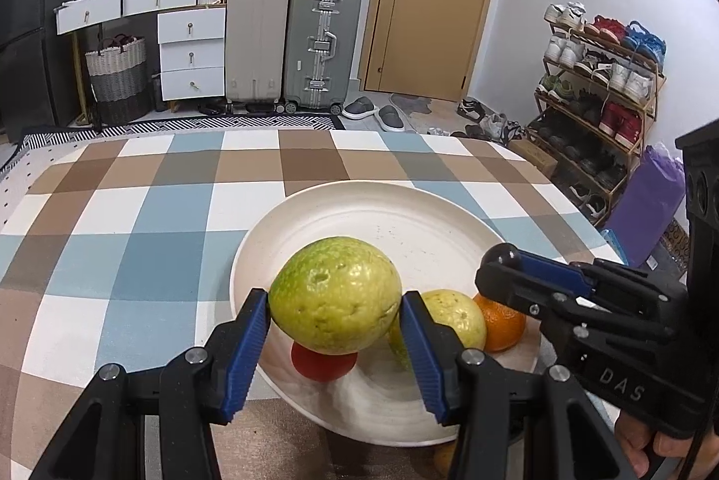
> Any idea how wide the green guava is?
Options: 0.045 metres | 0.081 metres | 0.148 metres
0.045 metres
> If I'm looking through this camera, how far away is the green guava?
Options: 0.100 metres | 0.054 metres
0.100 metres
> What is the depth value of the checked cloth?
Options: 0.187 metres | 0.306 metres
0.187 metres
